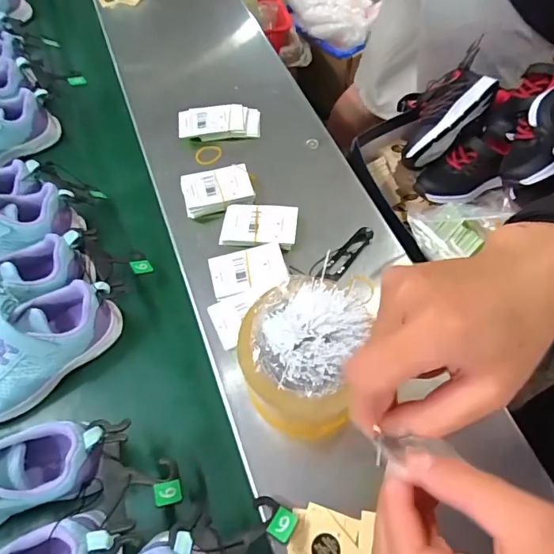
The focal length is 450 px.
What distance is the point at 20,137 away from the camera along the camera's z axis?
2.036ft

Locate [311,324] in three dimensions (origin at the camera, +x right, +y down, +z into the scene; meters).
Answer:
(0.025, 0.034, 0.321)

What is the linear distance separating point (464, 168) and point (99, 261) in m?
0.47

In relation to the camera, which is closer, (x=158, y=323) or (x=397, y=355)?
(x=397, y=355)

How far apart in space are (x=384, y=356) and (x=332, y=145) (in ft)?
1.51

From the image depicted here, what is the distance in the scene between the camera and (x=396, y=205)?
26.41 inches

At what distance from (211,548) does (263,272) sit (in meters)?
0.25

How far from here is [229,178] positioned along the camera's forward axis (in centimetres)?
54.3

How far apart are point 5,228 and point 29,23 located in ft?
1.86

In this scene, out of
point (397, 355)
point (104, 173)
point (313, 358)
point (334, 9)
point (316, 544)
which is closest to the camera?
point (397, 355)

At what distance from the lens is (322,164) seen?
0.60 metres

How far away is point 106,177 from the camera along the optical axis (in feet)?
2.04

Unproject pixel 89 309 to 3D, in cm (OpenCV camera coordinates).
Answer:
(-18.6, 3.2, 44.8)

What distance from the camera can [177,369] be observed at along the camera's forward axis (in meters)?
0.46

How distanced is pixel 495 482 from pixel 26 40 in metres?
0.87

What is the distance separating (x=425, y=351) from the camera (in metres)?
0.18

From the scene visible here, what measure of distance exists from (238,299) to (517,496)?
0.31 metres

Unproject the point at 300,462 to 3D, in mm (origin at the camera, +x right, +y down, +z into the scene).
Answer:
(21, 168, 407)

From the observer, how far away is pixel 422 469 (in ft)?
0.65

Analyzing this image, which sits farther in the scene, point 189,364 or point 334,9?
point 334,9

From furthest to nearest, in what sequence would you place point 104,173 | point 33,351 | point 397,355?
1. point 104,173
2. point 33,351
3. point 397,355

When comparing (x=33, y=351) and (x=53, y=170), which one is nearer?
(x=33, y=351)

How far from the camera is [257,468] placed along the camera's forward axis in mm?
404
